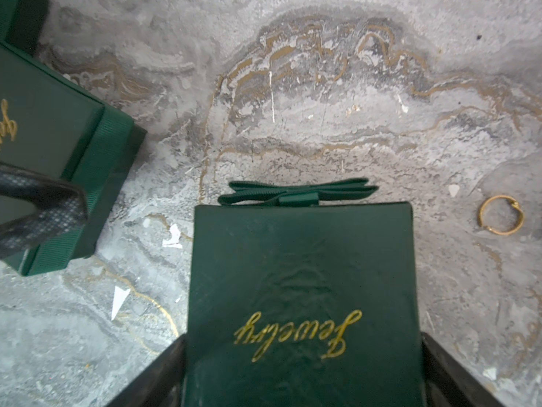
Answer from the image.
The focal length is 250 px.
As seen in the picture, which way should the gripper move horizontally to make room between itself and the green lift-off lid box at <42, 125>? Answer: right
Sideways direction to move the gripper toward the small white scrap at <120, 294>? Answer: left
When the green lift-off lid box at <42, 125> is moved to the small white scrap at <120, 294>, is the motion up or down in the image? Answer: down
